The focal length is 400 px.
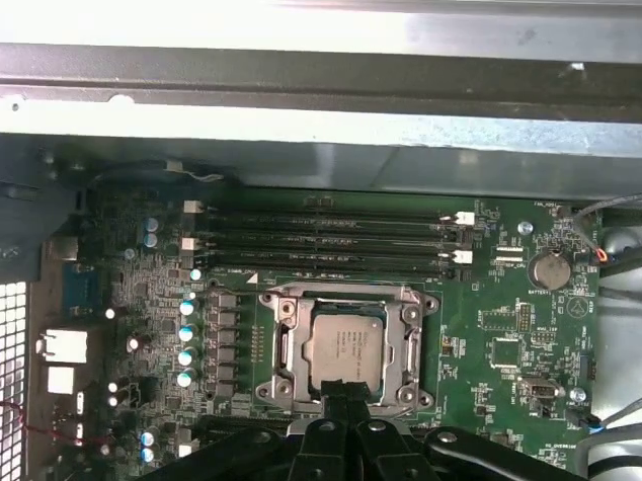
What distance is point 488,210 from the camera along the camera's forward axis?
231mm

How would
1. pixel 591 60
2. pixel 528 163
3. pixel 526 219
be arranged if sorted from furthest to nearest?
pixel 526 219 > pixel 528 163 > pixel 591 60

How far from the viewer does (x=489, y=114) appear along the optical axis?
83 mm

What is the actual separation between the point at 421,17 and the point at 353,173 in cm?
10.5

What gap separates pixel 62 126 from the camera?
85 mm

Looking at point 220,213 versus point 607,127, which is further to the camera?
point 220,213

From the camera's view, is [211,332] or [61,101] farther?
[211,332]

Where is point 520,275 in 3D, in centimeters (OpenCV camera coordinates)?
(11.6, 2.1, 23.1)

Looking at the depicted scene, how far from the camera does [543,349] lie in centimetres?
23.1

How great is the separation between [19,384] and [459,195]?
250 millimetres

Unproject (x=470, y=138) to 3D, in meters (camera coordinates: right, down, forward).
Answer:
(0.031, -0.021, 0.084)

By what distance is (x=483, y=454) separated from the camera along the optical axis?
99mm

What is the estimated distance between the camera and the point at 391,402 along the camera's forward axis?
0.743 ft

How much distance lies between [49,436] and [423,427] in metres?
0.211

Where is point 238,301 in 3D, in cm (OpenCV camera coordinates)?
(-4.8, 3.5, 23.2)

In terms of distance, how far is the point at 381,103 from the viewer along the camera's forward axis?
0.084m

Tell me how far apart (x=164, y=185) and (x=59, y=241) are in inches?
2.47

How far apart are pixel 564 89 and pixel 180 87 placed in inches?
3.16

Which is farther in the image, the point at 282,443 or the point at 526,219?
the point at 526,219

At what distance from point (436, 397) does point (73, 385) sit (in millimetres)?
202

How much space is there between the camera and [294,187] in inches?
8.83

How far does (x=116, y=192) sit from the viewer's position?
23.7 centimetres

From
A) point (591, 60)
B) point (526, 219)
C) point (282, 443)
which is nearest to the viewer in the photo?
point (591, 60)
